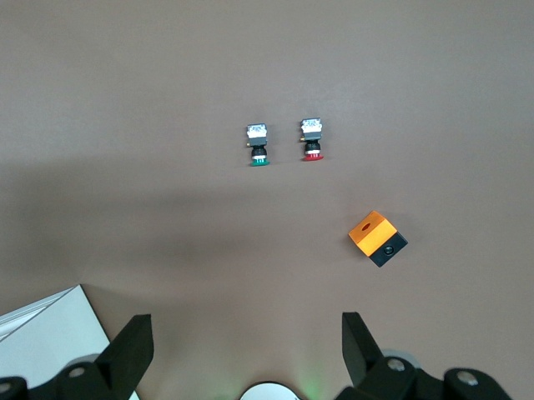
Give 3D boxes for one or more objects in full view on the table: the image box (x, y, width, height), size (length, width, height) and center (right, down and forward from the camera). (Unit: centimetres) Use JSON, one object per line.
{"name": "orange and black block", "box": [349, 211, 58, 56], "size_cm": [7.2, 7.2, 7.8], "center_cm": [20.8, 6.9, 62.5]}

